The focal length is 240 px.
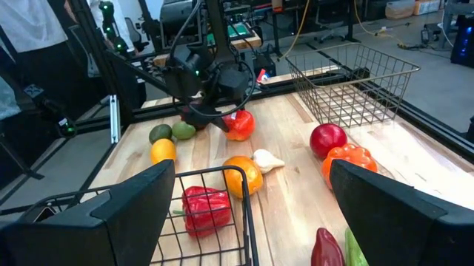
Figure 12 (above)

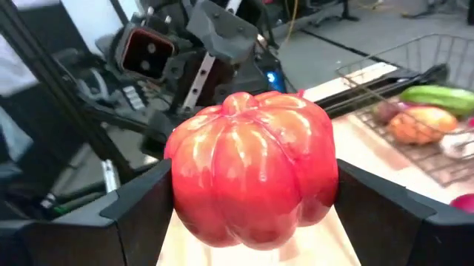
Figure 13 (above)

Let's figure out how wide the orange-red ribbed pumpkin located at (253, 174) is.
To fit around the orange-red ribbed pumpkin located at (253, 174), the fingers should spread 6.2 cm.
